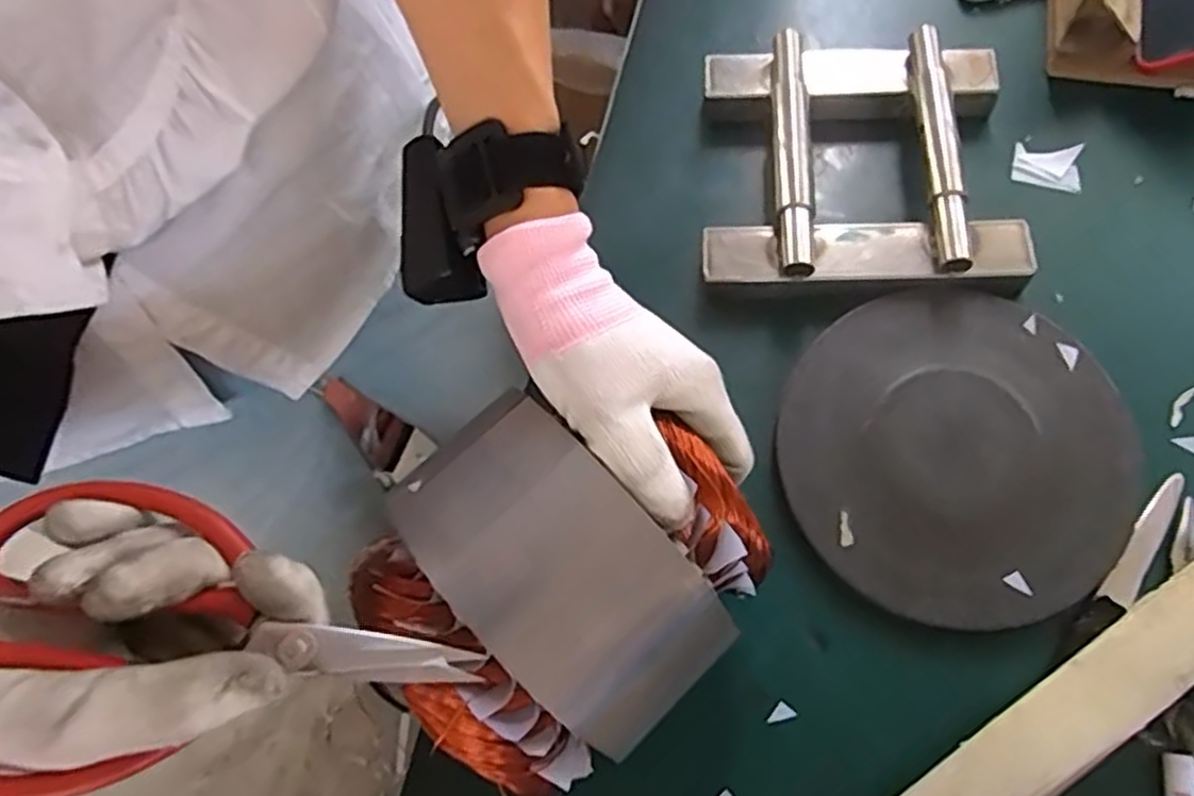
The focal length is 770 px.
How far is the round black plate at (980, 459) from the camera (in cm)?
43.3
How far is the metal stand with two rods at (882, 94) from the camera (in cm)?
49.3
